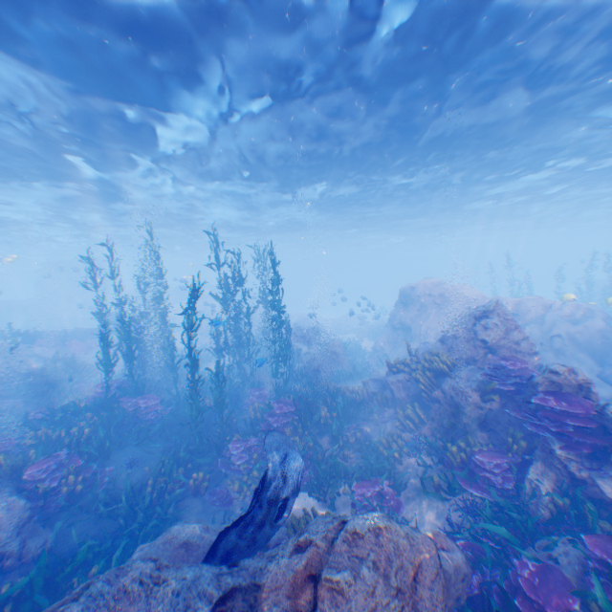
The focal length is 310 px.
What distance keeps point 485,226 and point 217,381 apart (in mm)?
44255

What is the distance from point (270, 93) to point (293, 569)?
13.4m

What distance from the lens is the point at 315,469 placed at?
9.41m

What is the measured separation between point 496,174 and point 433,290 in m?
9.67

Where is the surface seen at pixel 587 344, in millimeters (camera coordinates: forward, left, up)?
(14430, -13280, -1826)

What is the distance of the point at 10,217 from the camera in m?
25.8

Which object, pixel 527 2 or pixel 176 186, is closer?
pixel 527 2

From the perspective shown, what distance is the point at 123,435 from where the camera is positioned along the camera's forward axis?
10453 millimetres

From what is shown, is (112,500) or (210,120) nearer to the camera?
(112,500)

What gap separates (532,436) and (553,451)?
140 cm

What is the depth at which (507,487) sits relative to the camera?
22.5 feet

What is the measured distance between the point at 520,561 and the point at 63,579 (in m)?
8.59

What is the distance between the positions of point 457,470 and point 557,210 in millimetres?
39372

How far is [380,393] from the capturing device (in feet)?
41.3

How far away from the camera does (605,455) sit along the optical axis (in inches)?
244

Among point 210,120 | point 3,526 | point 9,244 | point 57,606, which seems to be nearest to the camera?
point 57,606

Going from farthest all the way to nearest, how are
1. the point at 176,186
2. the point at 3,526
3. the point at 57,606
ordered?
the point at 176,186
the point at 3,526
the point at 57,606

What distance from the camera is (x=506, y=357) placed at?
8.12m

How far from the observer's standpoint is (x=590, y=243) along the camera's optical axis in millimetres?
74875

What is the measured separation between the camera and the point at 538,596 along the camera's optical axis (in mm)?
4633

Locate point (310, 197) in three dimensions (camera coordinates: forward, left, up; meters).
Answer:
(24.50, -0.34, 8.69)

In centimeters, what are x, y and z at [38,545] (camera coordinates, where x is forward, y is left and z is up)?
(672, 587, -526)

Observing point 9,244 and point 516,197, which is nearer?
point 516,197
